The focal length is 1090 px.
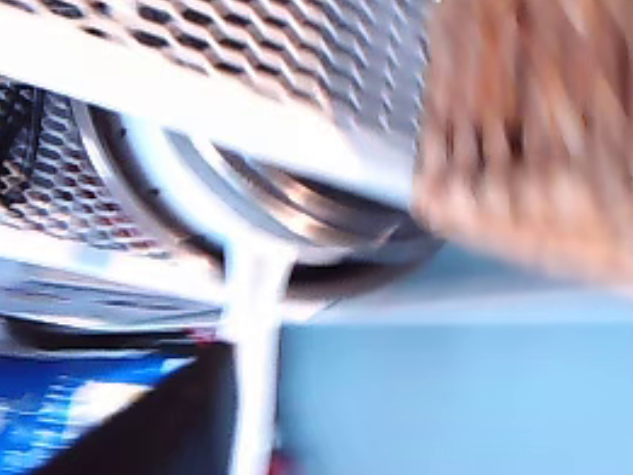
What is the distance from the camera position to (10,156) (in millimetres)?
590

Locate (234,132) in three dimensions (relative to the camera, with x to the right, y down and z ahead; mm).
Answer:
(-24, -31, 318)

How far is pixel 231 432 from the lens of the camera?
0.128 metres

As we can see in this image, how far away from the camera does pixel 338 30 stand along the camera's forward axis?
0.334 metres

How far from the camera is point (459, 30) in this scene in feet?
0.943

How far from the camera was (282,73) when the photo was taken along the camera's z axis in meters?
0.325

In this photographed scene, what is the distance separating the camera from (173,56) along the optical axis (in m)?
0.311

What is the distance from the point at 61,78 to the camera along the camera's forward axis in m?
0.296

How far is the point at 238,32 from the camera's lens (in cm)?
32.0

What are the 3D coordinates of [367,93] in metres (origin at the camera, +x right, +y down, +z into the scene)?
(0.015, -0.044, 0.335)

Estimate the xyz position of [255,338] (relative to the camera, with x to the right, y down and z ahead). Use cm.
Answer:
(-2.9, 4.8, 54.0)

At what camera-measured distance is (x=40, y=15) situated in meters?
0.292
